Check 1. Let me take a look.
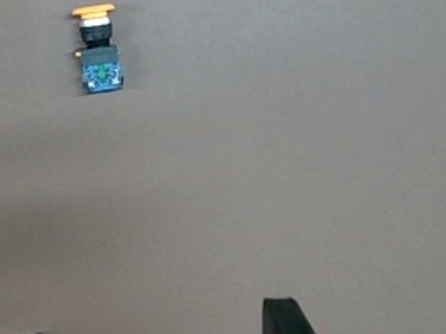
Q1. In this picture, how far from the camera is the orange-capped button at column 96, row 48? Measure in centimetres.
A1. 56.3 centimetres

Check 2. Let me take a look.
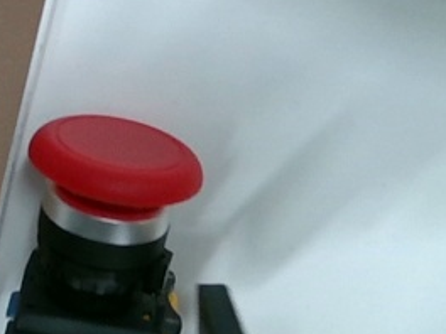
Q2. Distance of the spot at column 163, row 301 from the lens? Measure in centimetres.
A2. 16.1 centimetres

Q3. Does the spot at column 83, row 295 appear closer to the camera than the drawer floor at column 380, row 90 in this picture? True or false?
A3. True

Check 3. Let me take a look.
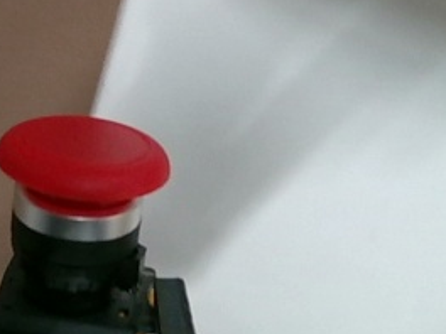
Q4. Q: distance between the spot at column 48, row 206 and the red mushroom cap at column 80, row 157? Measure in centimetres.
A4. 1.2 centimetres

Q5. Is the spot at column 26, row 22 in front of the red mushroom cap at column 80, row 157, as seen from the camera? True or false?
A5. False

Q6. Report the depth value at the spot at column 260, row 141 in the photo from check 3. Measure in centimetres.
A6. 33.3 centimetres

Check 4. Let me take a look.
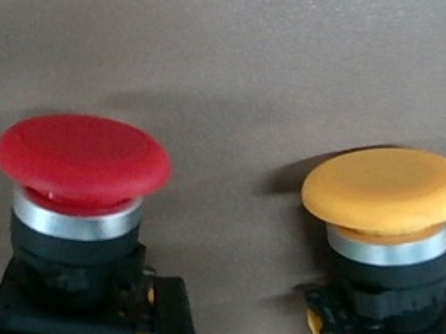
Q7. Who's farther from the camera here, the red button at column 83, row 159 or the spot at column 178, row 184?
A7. The spot at column 178, row 184

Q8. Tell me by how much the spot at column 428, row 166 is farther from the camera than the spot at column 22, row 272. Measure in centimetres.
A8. 2.5 centimetres

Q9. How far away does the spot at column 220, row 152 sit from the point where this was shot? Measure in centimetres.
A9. 18.1 centimetres

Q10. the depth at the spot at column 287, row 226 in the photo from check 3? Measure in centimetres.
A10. 34.9 centimetres

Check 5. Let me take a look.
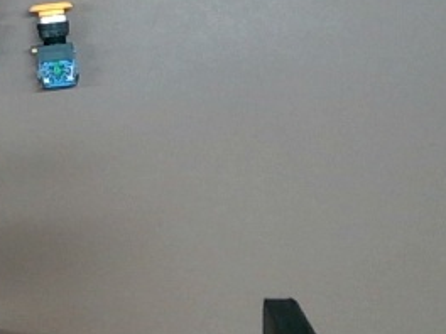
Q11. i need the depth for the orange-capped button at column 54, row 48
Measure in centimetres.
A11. 56.5 centimetres

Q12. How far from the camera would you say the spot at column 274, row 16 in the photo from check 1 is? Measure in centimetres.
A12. 60.5 centimetres

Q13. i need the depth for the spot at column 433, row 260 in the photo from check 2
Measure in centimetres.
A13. 22.4 centimetres

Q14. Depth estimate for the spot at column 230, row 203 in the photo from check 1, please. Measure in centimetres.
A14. 63.2 centimetres

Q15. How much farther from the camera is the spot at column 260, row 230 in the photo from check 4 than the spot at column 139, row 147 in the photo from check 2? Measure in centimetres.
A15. 3.7 centimetres

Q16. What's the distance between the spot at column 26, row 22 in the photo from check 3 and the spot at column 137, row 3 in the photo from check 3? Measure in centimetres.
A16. 5.9 centimetres

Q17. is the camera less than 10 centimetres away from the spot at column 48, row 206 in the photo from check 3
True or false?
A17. False

